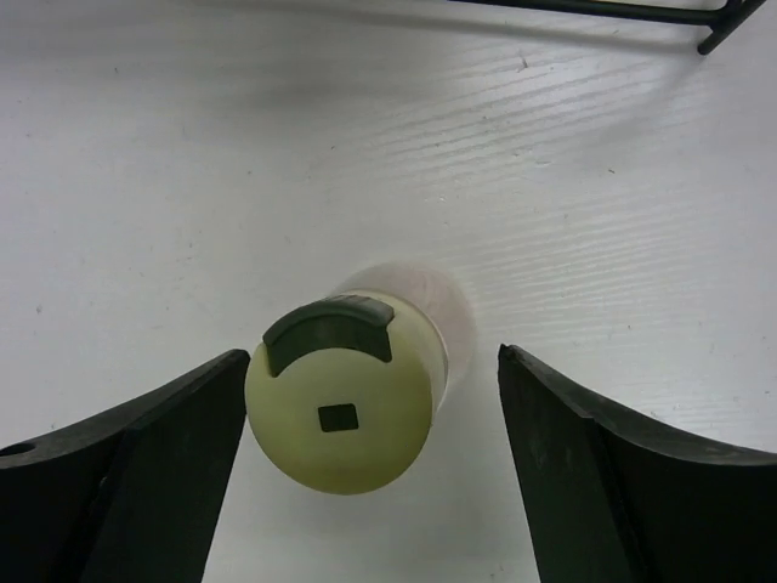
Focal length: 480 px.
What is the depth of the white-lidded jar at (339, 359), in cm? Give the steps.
Real span ≈ 3.9 cm
Edge pixels: (275, 322), (434, 414)
Apparent span = √((434 - 275)² + (414 - 322)²) = 184 px
Distance = focal length × real span / apparent span = 480 × 3.9 / 184 = 10.2 cm
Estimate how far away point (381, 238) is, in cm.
21.7
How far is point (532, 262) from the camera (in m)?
0.206
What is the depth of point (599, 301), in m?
0.203
